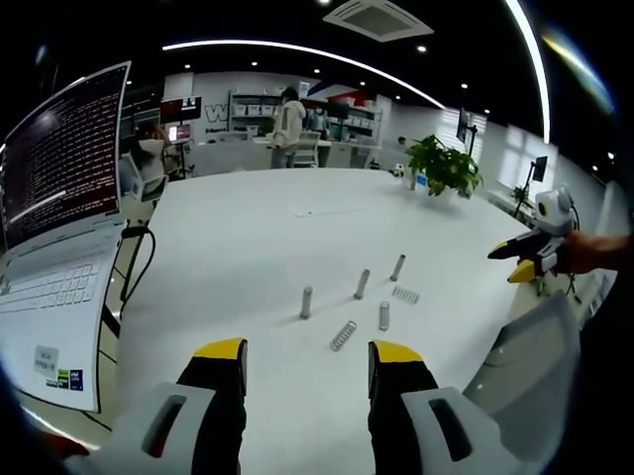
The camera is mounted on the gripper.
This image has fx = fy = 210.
point (366, 121) depth from viewpoint - 5.68m
foreground pick, point (476, 197) vs point (217, 259) - point (217, 259)
further back: point (305, 341) or point (451, 142) - point (451, 142)
point (268, 372) vs point (454, 109) closest - point (268, 372)
Euclidean point (217, 259)–point (366, 121) - 6.93m
